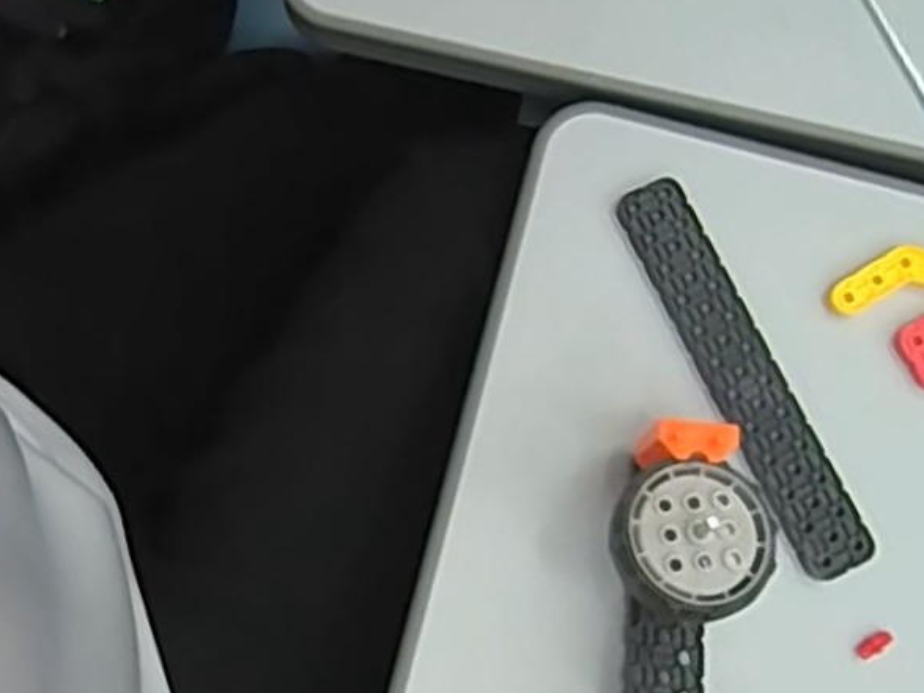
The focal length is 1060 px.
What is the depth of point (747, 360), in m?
0.373
